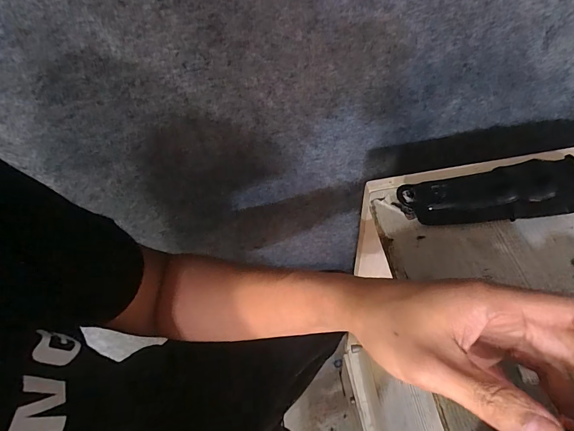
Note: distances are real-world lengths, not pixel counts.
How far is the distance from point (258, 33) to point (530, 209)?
294mm

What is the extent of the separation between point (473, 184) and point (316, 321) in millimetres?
178

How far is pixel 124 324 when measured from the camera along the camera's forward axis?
37.8cm

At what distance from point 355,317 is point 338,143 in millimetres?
294

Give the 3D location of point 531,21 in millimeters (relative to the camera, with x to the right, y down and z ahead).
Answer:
(271, -215, 362)

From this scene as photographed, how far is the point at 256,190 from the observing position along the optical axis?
527 millimetres

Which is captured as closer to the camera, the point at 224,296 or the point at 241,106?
the point at 224,296

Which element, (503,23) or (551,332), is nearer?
(551,332)

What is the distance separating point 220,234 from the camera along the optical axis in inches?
23.38

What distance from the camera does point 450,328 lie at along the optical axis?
19.4 cm

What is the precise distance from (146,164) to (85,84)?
115mm

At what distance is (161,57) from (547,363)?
0.392 meters

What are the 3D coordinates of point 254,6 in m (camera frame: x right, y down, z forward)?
(-0.028, -0.187, 0.320)

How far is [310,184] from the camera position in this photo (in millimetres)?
534

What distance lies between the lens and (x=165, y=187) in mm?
489

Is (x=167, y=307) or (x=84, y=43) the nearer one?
(x=84, y=43)

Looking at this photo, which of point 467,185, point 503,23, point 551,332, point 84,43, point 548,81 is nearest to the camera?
point 551,332

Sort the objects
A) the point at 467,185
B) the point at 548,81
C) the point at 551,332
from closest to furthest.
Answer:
1. the point at 551,332
2. the point at 467,185
3. the point at 548,81

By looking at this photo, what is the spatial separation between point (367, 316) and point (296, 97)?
27.4cm

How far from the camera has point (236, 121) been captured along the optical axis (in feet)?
1.380

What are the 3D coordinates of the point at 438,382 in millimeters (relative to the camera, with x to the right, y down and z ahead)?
(83, 91, 186)

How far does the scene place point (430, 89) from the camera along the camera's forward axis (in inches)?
16.36

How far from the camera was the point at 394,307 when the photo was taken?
211mm
